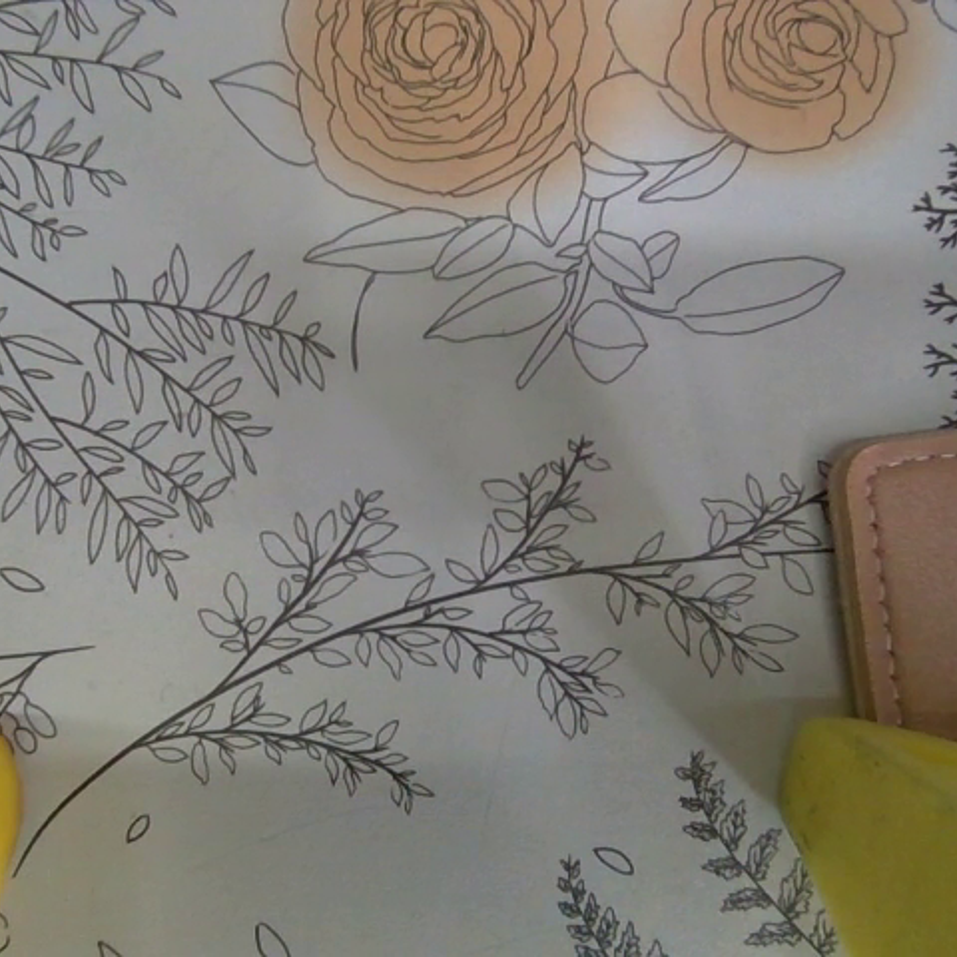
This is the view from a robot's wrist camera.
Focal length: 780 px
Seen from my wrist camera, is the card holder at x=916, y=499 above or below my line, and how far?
The end-effector-frame vertical offset from the gripper line to the card holder comes out to 31mm up.
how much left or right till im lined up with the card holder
Measured left/right from the fingertips, the card holder sits 59mm right.
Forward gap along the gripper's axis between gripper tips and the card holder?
For the fingertips to be even with the card holder, the arm must advance 10mm.
